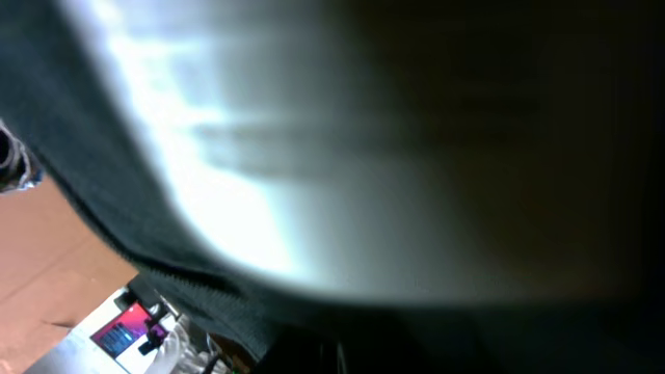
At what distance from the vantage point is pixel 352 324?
86mm

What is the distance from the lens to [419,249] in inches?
3.29

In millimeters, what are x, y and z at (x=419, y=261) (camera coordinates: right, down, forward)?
(22, 19, 84)

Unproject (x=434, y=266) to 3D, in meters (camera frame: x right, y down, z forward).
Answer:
(0.026, 0.020, 0.083)

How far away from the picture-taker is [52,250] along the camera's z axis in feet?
2.550

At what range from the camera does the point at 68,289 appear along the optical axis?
815 mm

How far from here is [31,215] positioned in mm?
735

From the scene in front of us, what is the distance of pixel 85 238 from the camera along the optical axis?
817 millimetres

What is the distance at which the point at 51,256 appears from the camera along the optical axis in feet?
2.553

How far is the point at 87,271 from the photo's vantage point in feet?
2.744

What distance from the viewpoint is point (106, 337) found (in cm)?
314.7
